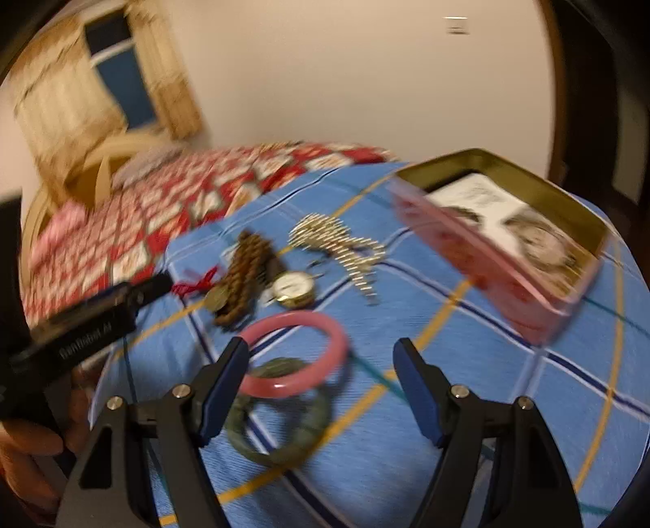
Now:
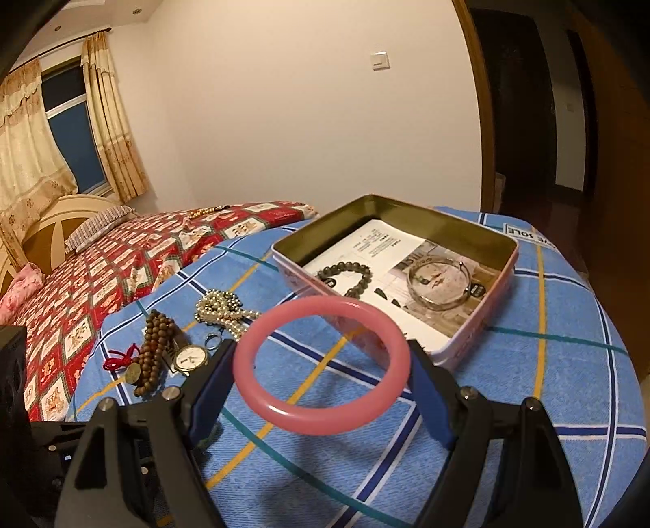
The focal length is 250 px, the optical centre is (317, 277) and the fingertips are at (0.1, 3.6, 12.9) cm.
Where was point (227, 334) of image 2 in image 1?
[333, 263]
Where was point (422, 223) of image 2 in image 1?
[523, 188]
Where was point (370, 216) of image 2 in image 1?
[473, 170]
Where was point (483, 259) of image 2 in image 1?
[575, 236]
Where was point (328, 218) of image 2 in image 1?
[433, 163]
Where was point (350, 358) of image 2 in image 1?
[477, 300]
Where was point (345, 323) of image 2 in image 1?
[474, 262]
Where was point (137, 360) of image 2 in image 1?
[221, 284]
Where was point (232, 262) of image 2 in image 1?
[330, 189]
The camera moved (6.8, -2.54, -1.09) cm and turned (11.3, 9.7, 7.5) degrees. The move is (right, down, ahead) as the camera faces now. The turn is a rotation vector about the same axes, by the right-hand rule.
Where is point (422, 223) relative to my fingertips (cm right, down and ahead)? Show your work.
Match in image 1: (523, 188)
Lens distortion: too large to triangulate
Depth by eye: about 25.8 cm
Right of the camera: about 11.8 cm
Down from the camera: about -6.1 cm
From the fingertips = (right, down, depth) - fingertips = (11.8, -6.1, 25.8) - (0.1, 3.6, 12.9) = (11.7, -9.7, 12.9) cm
Between the fingers? no
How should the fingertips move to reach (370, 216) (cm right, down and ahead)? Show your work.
Match in image 1: (473, 170)
Lens distortion: too large to triangulate
Depth by eye: about 31.7 cm
Right of the camera: about 6.9 cm
Down from the camera: about -8.1 cm
From the fingertips = (right, down, depth) - fingertips = (6.9, -8.1, 31.7) - (0.1, 3.6, 12.9) = (6.8, -11.7, 18.8) cm
Between the fingers? no
